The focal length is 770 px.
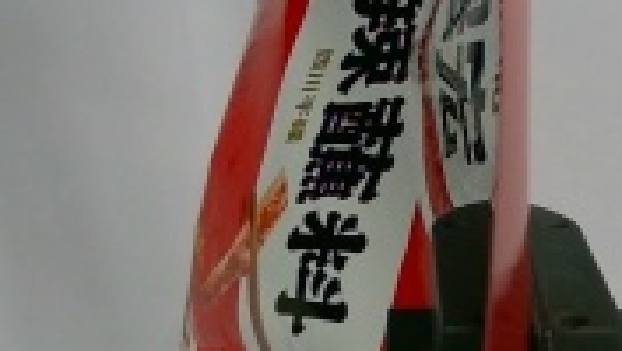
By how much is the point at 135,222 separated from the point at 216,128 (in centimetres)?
4.3

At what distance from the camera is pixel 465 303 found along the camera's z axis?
3.33 inches

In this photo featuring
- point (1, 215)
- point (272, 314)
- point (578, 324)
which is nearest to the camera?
point (578, 324)

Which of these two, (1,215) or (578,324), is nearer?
(578,324)

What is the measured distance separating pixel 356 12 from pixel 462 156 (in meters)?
0.069

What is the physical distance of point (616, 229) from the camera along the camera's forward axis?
250mm

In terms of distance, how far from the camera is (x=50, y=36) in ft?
0.987

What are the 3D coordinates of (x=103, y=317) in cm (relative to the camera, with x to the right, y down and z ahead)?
(-6.5, 4.6, 25.5)

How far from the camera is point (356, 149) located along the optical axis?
6.91 inches

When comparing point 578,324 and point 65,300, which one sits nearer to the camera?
point 578,324

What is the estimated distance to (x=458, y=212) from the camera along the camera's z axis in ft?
0.369

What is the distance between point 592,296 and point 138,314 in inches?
7.70

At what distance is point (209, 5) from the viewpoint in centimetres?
30.1

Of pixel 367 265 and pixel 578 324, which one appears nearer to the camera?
pixel 578 324

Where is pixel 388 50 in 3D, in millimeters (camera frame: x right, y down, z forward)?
(18, -27, 170)

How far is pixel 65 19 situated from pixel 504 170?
246mm

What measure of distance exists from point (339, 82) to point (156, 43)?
13.1cm

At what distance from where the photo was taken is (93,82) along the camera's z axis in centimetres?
29.1

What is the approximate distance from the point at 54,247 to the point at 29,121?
0.162 ft

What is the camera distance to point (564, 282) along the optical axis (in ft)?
0.278

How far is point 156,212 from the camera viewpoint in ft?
0.880

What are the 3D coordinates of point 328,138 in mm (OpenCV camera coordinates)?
(5, -9, 184)

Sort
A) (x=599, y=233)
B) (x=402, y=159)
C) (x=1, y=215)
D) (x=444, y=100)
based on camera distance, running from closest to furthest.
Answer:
(x=444, y=100) < (x=402, y=159) < (x=599, y=233) < (x=1, y=215)
